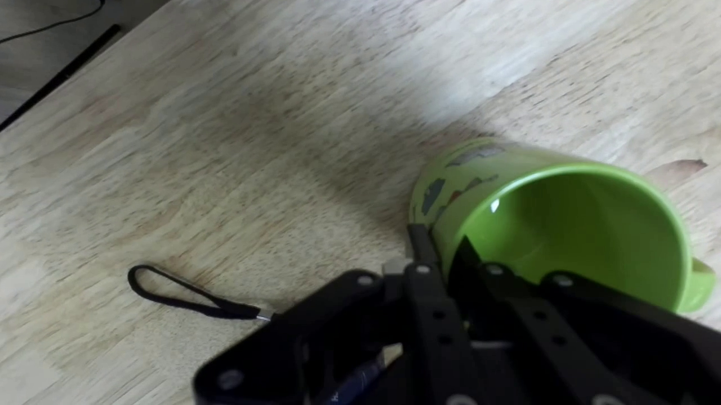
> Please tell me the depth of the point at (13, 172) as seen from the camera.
0.24 m
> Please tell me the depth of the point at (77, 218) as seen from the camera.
0.25 m
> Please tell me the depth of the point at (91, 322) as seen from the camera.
0.26 m
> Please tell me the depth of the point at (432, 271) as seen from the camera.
0.13 m
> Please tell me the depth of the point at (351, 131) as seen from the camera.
0.23 m
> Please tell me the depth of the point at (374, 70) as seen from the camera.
0.23 m
